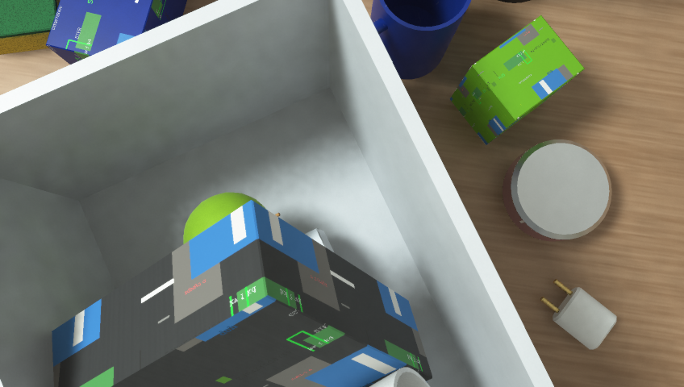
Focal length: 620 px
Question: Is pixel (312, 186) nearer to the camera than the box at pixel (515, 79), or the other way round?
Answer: The box at pixel (515, 79).

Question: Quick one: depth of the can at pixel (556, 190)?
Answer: About 52 cm.

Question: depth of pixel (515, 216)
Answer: About 53 cm.

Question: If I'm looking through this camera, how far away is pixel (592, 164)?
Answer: About 52 cm.

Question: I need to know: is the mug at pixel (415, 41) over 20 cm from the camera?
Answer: Yep.

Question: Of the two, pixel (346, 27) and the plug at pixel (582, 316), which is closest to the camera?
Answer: Pixel (346, 27).

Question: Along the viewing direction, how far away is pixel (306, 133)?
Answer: About 55 cm.

